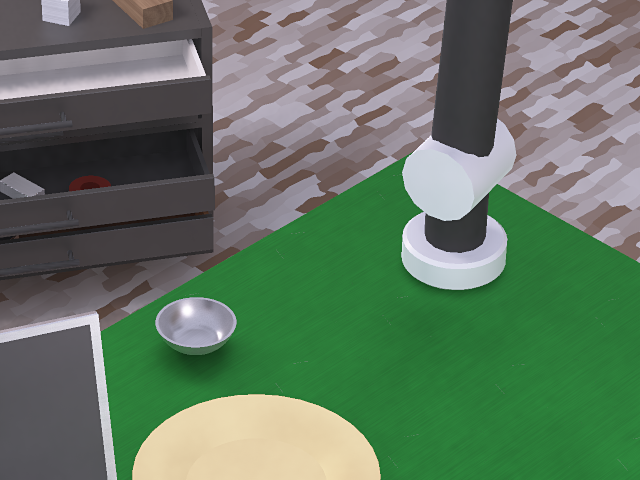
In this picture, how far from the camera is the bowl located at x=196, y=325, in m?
2.68
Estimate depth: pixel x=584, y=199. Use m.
4.50
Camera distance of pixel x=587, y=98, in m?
4.75
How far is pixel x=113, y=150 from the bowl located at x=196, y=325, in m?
1.57
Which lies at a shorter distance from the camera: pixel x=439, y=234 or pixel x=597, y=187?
pixel x=439, y=234
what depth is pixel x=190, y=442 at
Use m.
2.53
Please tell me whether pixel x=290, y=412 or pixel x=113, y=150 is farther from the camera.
pixel x=113, y=150
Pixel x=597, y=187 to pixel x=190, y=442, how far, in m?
2.11
